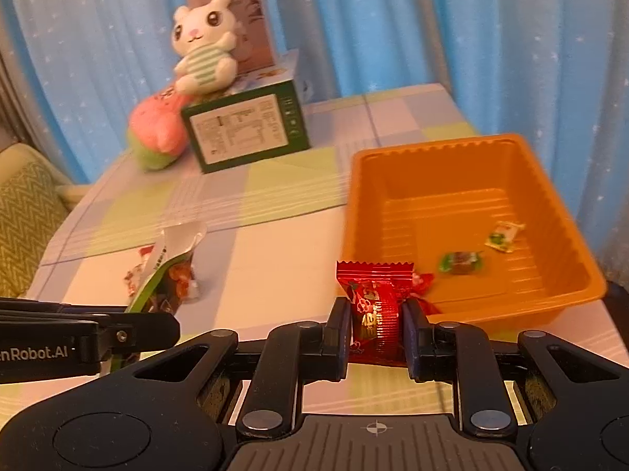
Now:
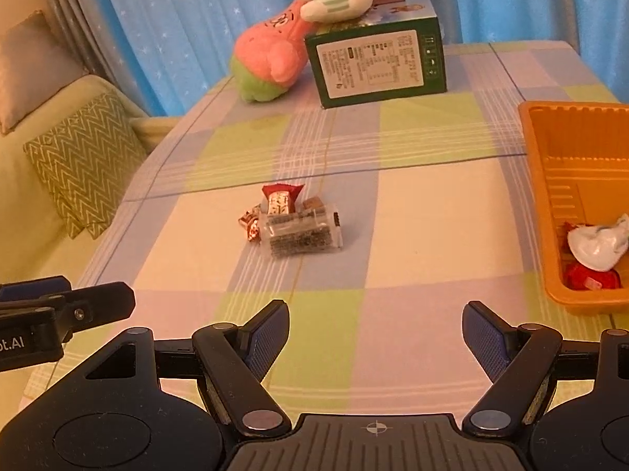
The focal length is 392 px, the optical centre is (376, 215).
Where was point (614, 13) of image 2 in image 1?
[490, 48]
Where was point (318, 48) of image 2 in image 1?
[192, 119]
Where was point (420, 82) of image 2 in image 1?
[284, 142]
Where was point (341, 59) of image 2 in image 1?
[212, 127]
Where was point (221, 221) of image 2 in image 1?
[112, 280]
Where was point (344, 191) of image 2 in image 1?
[206, 249]
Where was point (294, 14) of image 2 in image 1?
[180, 86]
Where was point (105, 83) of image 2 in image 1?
[33, 151]
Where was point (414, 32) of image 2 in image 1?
[273, 96]
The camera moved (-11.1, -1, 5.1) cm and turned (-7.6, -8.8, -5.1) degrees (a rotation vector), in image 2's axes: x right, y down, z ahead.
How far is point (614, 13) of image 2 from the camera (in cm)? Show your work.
Match in image 1: (490, 48)
Lens distortion: too large to triangulate
Depth by eye: about 67.7 cm
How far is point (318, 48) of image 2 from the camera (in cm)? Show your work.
Match in image 1: (192, 119)
Lens distortion: too large to triangulate
Depth by eye: about 55.6 cm
